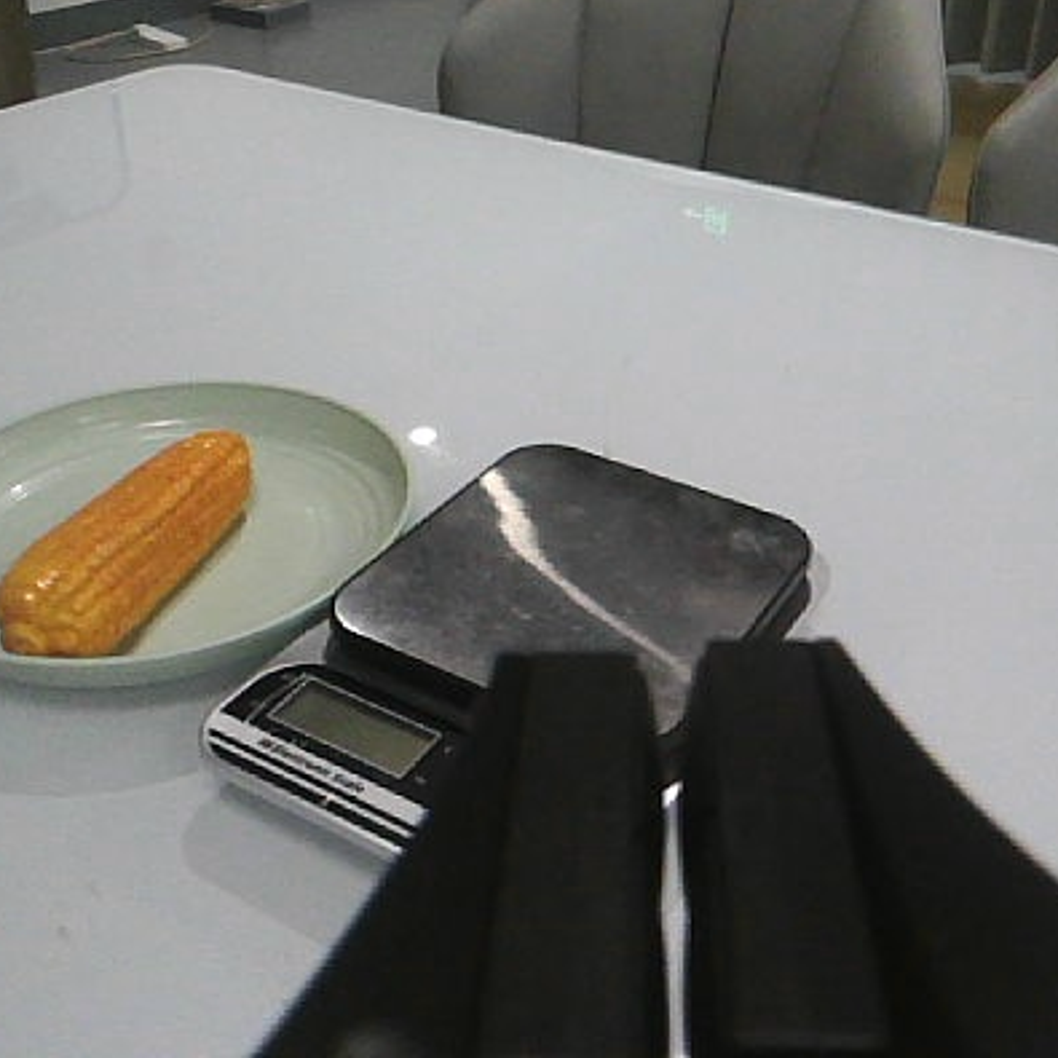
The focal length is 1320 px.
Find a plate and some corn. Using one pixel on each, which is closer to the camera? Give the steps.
Plate: at (330, 496), depth: about 56.6 cm
Corn: at (87, 587), depth: about 45.5 cm
Depths: 45.5 < 56.6
Closer to the camera: corn
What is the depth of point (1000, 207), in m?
1.078
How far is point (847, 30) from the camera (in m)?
1.167
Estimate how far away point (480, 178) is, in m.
0.950
